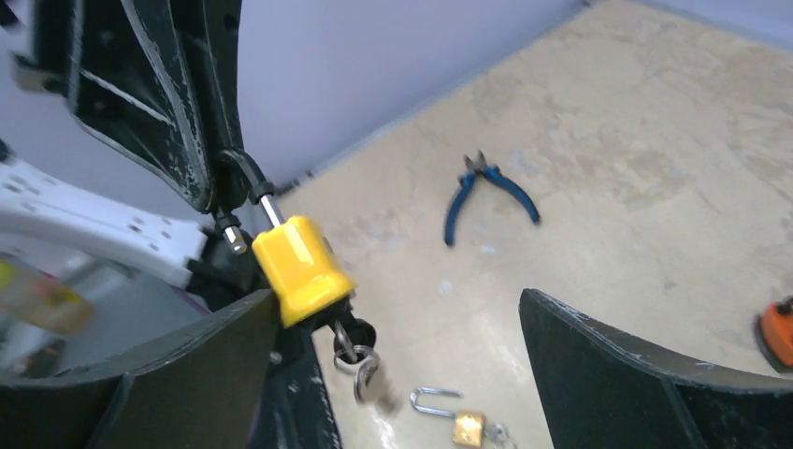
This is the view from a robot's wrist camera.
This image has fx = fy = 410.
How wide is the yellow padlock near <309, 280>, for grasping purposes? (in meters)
0.024 m.
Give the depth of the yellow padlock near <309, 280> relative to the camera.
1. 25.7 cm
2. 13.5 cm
2
